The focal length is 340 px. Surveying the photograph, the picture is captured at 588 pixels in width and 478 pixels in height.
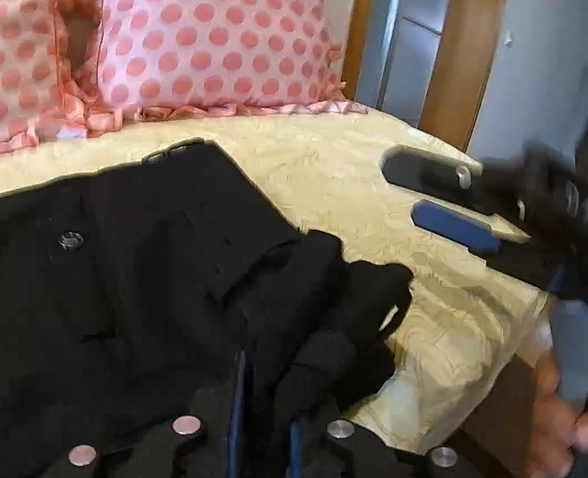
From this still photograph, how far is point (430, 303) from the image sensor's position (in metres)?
0.198

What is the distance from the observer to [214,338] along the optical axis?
13.0 centimetres

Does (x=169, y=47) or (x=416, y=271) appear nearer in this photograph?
(x=416, y=271)

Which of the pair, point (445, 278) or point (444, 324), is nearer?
point (444, 324)

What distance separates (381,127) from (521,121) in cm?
130.7

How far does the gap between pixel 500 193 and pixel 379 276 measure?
0.227ft

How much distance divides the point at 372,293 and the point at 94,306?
0.124 metres

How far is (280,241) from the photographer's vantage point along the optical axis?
6.85 inches

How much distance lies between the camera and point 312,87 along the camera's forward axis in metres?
0.508

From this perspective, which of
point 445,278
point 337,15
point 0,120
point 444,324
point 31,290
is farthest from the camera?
point 337,15

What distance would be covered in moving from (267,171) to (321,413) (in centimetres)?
26.0

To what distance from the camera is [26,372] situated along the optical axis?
0.097 m

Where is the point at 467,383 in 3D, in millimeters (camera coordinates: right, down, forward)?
(96, 74, 155)

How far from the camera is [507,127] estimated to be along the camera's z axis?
4.551ft

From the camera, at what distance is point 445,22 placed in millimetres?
1303

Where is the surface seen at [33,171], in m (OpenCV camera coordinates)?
(-0.261, -0.079, 0.269)

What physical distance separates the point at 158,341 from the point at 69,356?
3.9 cm

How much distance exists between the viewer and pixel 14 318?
0.377 feet

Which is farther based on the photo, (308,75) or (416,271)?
(308,75)

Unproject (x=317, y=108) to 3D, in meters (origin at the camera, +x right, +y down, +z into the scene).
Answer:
(0.041, -0.214, 0.529)

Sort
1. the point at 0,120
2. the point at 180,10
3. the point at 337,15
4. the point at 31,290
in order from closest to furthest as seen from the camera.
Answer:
the point at 31,290, the point at 0,120, the point at 180,10, the point at 337,15

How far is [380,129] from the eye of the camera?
53.5 cm

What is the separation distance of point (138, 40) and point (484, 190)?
1.435 ft
